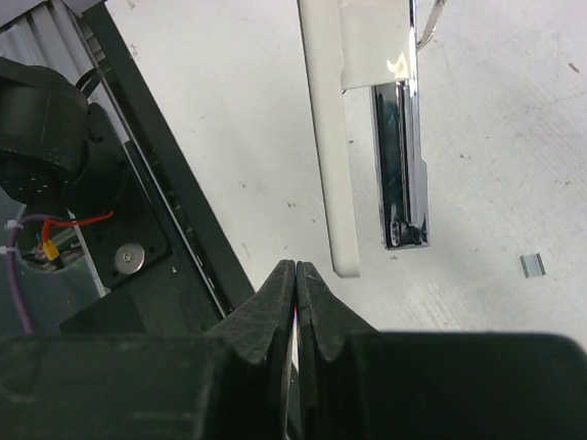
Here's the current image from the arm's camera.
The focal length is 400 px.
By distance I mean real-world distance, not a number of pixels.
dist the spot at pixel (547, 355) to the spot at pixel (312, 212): 0.323 m
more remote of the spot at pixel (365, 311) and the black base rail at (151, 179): the black base rail at (151, 179)
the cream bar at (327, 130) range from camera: 0.109 m
